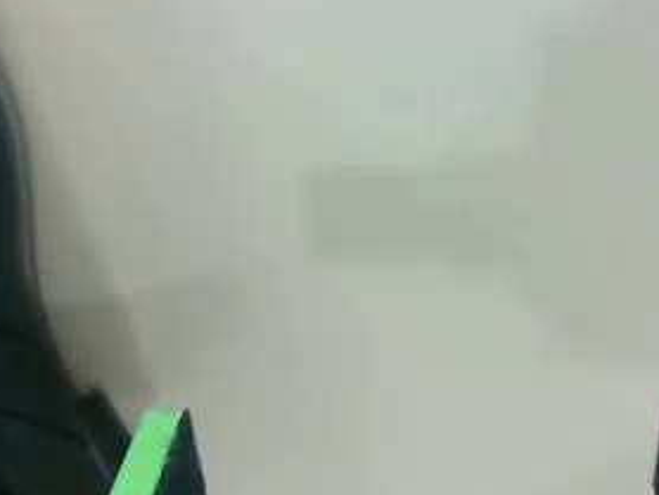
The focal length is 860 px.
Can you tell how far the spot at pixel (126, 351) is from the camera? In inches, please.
11.6
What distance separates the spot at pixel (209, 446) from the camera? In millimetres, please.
303
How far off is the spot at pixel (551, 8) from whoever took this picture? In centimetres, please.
23.2
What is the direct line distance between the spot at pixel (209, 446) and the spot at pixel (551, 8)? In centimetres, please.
19.0
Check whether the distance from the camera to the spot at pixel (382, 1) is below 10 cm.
no
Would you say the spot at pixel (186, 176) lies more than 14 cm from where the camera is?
yes
